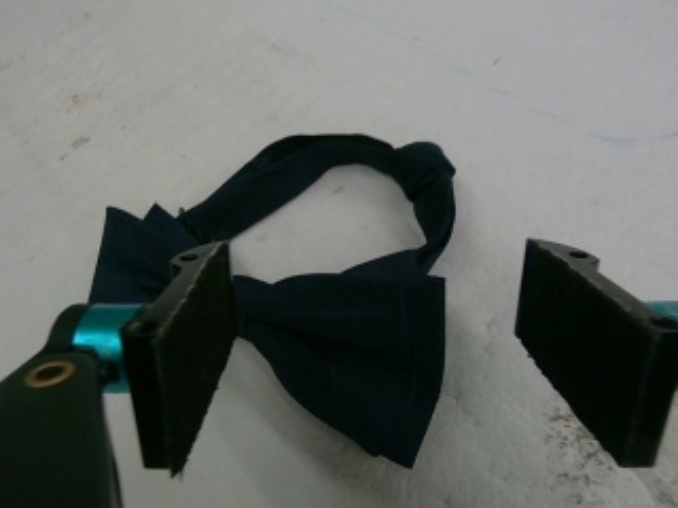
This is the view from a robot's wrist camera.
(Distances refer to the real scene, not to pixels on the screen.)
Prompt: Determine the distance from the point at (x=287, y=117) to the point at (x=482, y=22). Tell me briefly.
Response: Roughly 9.6 cm in a straight line.

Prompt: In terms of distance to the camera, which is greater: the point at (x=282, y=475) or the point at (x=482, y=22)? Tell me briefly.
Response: The point at (x=482, y=22), by depth.

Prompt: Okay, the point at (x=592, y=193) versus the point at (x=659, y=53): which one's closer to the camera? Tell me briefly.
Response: The point at (x=592, y=193) is closer to the camera.

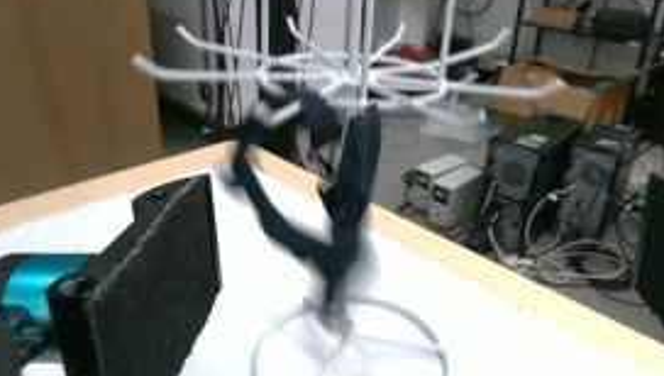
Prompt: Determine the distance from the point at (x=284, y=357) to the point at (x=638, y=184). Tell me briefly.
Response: Roughly 205.4 cm in a straight line.

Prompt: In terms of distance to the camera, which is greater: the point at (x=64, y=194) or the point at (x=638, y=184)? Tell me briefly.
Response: The point at (x=638, y=184), by depth.

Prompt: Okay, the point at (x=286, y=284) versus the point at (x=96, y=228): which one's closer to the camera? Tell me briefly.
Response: The point at (x=286, y=284) is closer to the camera.

